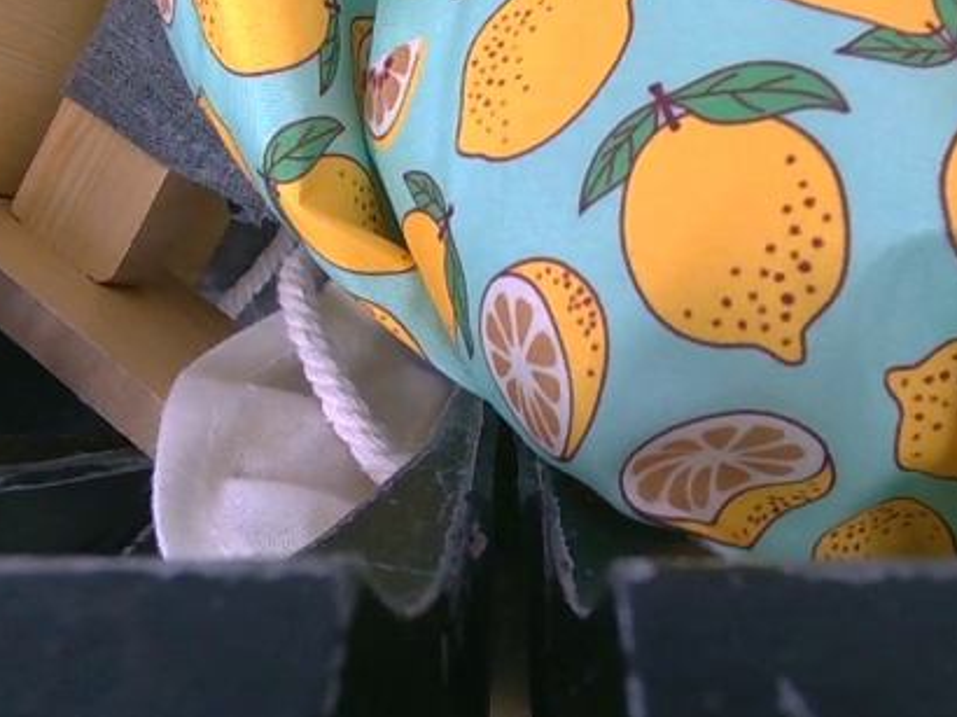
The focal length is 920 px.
For the fingers to line up with the cushion seen at <780, 75>, the hand should shift 2.8 cm right.
